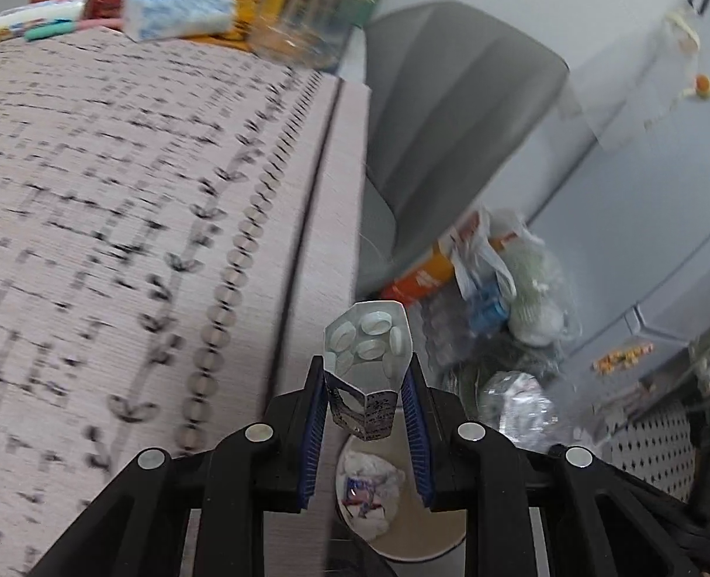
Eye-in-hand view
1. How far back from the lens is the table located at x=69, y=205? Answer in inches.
6.1 inches
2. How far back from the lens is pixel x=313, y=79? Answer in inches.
13.9 inches
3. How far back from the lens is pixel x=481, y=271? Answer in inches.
37.3 inches
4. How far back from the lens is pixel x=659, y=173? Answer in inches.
23.9 inches
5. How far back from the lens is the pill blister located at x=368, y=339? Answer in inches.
4.5 inches
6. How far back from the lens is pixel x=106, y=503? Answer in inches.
1.9 inches
